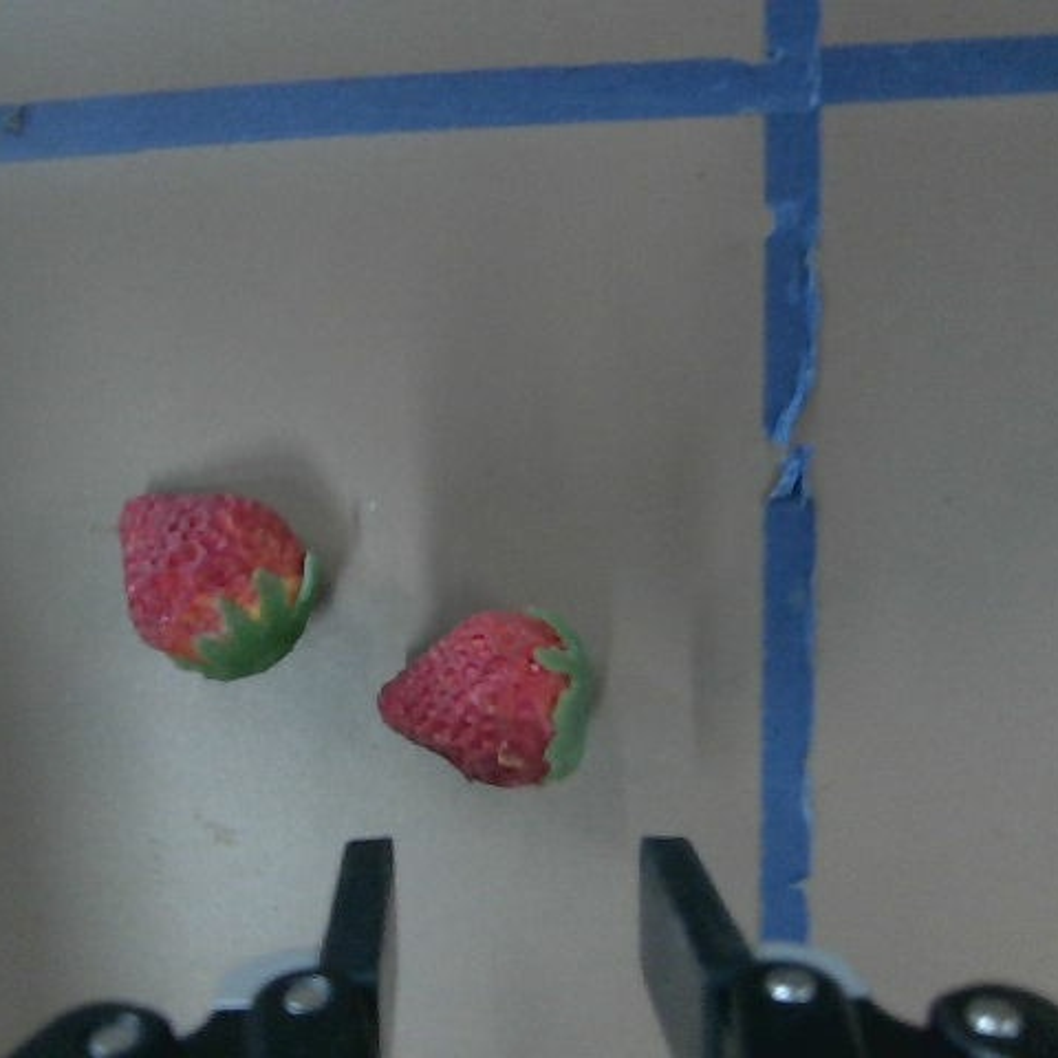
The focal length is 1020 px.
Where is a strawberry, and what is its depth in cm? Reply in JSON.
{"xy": [492, 699], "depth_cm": 16.9}
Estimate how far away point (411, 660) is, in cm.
19.4
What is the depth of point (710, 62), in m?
0.180
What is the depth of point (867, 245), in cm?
18.3
